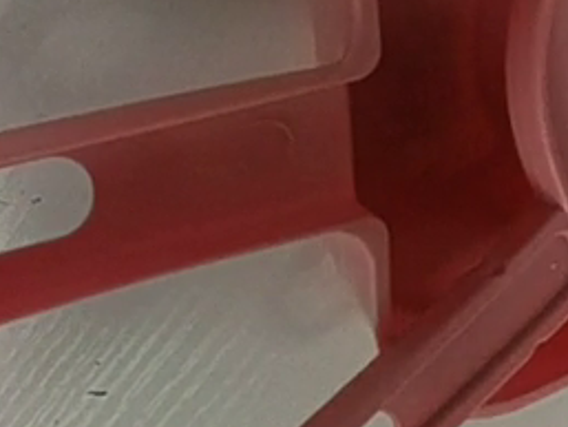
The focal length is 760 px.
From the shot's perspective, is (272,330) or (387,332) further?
(272,330)

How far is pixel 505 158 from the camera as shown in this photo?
0.161 metres

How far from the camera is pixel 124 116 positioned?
0.358ft

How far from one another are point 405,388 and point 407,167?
0.049m

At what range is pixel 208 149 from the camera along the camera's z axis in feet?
0.373

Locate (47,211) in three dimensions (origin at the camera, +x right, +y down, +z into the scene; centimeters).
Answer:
(-4.8, 0.0, 14.9)

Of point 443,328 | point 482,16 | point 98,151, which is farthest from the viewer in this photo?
point 482,16

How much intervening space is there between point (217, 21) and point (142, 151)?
0.147ft

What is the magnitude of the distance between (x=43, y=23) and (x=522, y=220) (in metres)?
0.100

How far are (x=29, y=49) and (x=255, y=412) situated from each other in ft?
0.319

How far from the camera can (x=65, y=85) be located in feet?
0.463

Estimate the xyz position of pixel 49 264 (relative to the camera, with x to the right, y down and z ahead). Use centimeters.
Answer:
(-3.4, 0.7, 10.7)

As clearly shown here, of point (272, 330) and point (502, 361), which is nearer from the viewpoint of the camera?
point (502, 361)

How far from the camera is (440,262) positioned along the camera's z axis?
0.156 meters

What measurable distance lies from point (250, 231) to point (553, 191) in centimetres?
6.3

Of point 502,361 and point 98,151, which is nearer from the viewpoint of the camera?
point 98,151

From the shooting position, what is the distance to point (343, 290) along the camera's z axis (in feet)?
0.563

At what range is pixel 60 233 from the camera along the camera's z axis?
0.496ft

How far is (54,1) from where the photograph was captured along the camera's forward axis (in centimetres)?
13.5

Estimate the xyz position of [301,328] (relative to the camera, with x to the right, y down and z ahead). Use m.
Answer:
(0.004, 0.026, 0.173)

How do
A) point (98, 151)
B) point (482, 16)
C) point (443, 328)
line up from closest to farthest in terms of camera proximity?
point (98, 151) < point (443, 328) < point (482, 16)

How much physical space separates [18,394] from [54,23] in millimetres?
81

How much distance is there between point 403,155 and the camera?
0.159 meters
